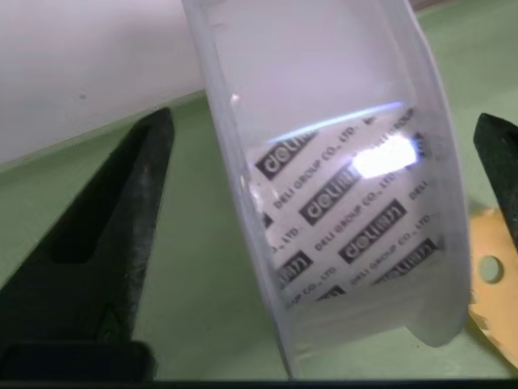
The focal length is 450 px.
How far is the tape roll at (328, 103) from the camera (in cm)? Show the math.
Actual span ≈ 4.0 cm
Edge pixels: (228, 172), (449, 114)
Span in pixels = sqrt((449 - 228)^2 + (172 - 114)^2) = 228 px
Distance = focal length * actual span / span in pixels = 450 * 4.0 / 228 = 7.9 cm
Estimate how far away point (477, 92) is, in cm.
18.3
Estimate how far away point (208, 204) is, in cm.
17.0
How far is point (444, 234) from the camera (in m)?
0.08
